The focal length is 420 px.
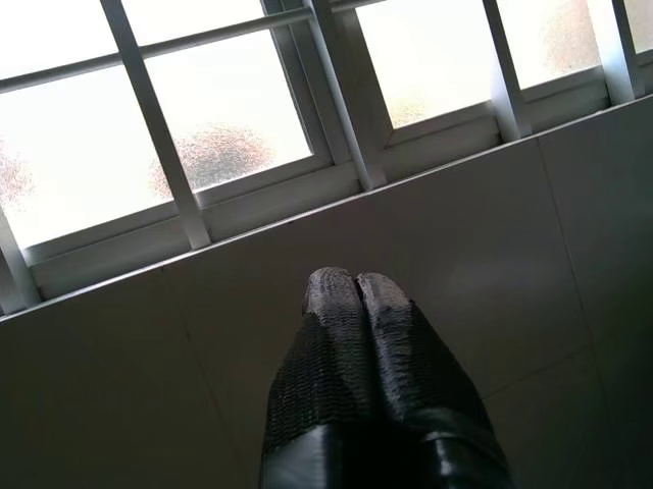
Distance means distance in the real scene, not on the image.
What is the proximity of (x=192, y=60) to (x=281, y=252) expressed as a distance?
8.43 inches

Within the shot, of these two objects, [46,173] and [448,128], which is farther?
[448,128]

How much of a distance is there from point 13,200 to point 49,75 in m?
0.114

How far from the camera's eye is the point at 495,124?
463 mm

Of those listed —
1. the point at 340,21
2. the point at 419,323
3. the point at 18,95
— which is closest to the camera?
the point at 419,323

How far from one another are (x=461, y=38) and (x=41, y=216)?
18.44 inches

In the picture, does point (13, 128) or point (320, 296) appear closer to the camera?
point (320, 296)

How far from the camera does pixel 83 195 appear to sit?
38.0 centimetres

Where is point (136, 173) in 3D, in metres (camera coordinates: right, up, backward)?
(-0.183, 0.066, -0.389)

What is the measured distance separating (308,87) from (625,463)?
523 mm

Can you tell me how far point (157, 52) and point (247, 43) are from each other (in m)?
0.087

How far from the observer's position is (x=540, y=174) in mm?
393

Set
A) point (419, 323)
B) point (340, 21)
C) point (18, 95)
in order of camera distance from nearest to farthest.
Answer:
point (419, 323), point (18, 95), point (340, 21)

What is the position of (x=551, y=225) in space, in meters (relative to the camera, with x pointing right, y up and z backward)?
(0.214, 0.018, -0.400)

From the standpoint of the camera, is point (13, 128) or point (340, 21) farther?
point (340, 21)

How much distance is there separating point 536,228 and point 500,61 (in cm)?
18.3

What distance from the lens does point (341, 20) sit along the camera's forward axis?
415 millimetres

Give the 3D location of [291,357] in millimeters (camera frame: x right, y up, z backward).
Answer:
(-7, -19, -70)

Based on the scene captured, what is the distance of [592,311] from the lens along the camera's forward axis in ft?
1.384

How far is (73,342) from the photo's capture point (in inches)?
11.94

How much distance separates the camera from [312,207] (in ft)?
1.362

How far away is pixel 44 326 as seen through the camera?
0.298 metres

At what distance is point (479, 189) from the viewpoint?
1.236 ft
